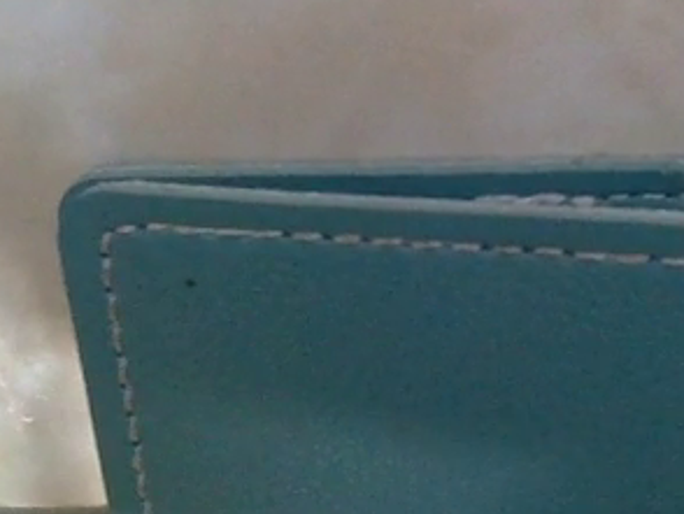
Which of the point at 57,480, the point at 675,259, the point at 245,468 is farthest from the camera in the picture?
the point at 57,480

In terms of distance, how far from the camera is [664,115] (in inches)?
3.07

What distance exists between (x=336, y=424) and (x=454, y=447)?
1.0 centimetres

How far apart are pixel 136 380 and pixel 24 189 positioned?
2.4cm

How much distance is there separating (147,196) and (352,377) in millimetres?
22

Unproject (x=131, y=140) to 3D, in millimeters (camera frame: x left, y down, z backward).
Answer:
(19, -11, -89)

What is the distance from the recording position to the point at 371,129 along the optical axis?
0.08 m

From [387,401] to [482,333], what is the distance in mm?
11

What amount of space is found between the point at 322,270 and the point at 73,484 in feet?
0.17

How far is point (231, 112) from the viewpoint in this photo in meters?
0.09

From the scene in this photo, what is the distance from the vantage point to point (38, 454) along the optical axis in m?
0.11

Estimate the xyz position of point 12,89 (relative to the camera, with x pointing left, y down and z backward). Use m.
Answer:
(0.030, -0.015, -0.089)

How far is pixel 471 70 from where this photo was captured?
80mm

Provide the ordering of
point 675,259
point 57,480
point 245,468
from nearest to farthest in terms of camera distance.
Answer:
1. point 675,259
2. point 245,468
3. point 57,480

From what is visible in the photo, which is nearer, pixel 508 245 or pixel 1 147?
pixel 508 245

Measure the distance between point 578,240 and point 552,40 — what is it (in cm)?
2.2

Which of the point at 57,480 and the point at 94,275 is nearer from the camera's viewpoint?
the point at 94,275

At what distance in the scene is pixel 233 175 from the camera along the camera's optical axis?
85 mm

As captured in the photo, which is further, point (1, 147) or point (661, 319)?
point (1, 147)

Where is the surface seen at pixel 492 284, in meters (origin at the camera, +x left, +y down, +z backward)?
(-0.011, 0.002, -0.068)

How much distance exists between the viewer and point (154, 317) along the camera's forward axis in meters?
0.08

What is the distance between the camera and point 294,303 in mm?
75

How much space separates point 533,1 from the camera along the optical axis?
0.251 feet
